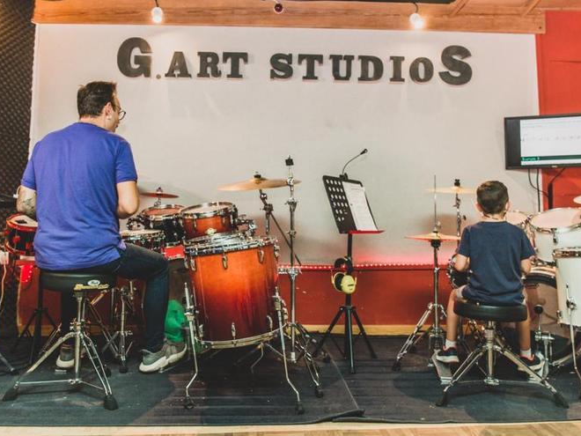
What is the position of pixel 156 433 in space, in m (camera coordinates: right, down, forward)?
(-0.67, 1.07, 2.67)

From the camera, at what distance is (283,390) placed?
10.8 ft

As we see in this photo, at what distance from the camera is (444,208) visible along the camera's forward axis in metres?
5.16

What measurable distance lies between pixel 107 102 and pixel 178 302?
63.9 inches

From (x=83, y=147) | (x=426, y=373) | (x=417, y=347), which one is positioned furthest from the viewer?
(x=417, y=347)

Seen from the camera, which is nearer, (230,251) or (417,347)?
(230,251)

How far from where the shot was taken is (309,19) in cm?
523

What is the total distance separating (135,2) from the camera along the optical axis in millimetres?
5196

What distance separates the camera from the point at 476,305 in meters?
3.14

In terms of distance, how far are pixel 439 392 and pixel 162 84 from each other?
3737mm

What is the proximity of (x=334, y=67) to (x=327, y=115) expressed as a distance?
1.57 ft

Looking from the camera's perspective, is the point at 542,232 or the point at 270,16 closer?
the point at 542,232

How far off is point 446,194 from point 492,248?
6.84ft

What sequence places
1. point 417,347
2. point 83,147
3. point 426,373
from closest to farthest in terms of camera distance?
1. point 83,147
2. point 426,373
3. point 417,347

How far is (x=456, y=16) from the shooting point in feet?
17.2

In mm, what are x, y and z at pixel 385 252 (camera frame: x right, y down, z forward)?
(920, 334, 5135)

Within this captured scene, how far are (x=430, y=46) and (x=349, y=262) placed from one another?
2.62 meters

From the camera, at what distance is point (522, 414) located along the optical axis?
288cm

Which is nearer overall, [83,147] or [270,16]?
[83,147]

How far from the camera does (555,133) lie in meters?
4.90

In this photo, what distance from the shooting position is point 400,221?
5145 millimetres

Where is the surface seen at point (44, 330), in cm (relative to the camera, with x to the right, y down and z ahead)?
(-225, 103, 496)

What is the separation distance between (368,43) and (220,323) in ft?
11.0
